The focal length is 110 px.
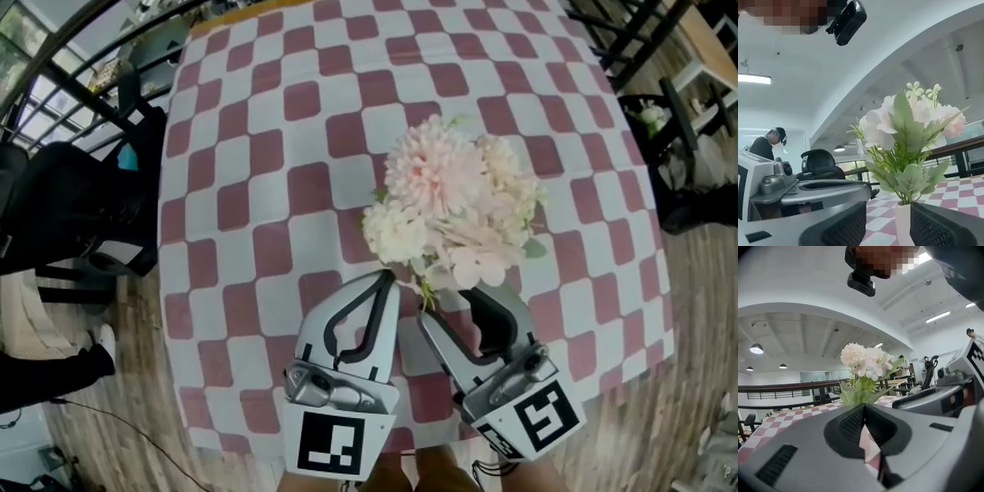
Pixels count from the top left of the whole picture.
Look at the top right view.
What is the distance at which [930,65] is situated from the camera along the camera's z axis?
3125mm

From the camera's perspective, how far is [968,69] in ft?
9.560

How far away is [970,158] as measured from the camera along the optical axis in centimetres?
434.1

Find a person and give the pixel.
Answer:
(770, 143)

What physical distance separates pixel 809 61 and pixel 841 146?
186.45 inches

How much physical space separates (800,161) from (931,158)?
3768 millimetres

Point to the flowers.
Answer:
[906,132]

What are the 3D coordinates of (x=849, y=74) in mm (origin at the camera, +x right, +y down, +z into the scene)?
(-234, -892, 2158)

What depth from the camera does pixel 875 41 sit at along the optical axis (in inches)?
67.93

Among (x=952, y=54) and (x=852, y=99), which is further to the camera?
(x=952, y=54)

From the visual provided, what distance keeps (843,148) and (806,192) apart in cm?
674.5

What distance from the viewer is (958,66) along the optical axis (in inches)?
116.06

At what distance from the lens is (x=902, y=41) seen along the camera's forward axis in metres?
1.279

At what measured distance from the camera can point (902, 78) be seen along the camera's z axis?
146.21 inches

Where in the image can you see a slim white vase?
(904,238)

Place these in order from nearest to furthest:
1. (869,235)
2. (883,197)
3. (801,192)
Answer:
(801,192) < (869,235) < (883,197)

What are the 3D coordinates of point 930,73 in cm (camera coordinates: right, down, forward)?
(228.1, -183.0, 345.8)

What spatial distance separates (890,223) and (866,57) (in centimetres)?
209.8

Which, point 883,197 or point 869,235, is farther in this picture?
point 883,197

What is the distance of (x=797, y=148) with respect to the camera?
3559 mm
